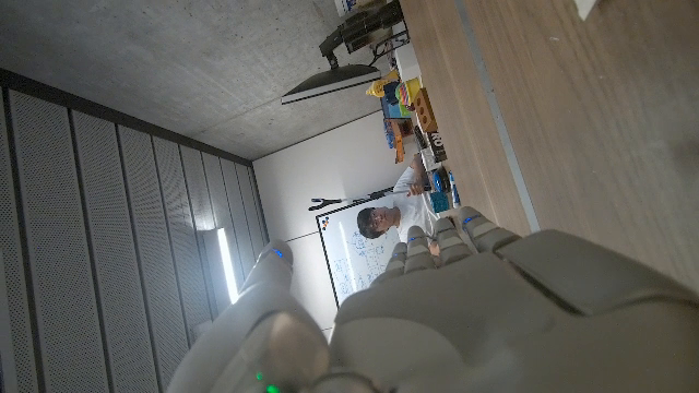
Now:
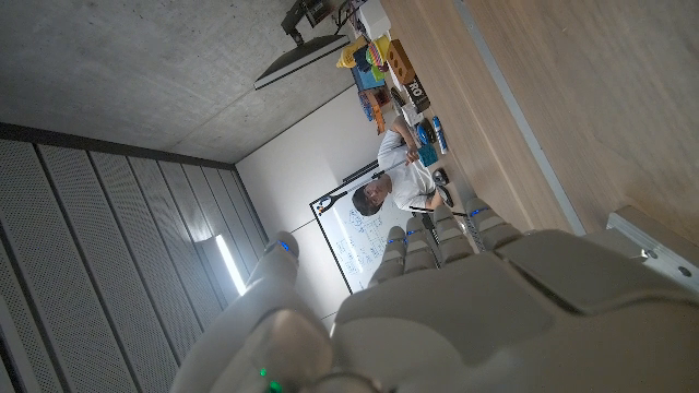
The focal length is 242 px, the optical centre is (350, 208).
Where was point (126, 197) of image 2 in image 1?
[141, 174]
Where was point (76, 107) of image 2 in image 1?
[115, 83]
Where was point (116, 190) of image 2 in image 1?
[133, 166]
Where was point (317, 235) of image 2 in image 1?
[317, 249]
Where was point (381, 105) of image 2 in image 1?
[404, 136]
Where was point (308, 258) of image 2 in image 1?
[304, 271]
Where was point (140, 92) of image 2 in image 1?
[176, 80]
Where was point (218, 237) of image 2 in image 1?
[221, 232]
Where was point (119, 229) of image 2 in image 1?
[127, 205]
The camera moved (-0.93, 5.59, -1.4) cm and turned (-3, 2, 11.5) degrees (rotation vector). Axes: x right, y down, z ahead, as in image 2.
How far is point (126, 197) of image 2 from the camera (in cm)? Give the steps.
In image 1: (141, 174)
Lens distortion: small
Corrected for the turn = (141, 174) rotated by (3, -2, -11.5) degrees = (121, 205)
Disparity in y = 205 - 197 = 8 px, too small to triangulate
Depth: about 138.3 cm
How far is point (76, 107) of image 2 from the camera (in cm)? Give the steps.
In image 1: (115, 83)
Lens distortion: small, but non-square pixels can throw off triangulation
Depth: about 115.3 cm
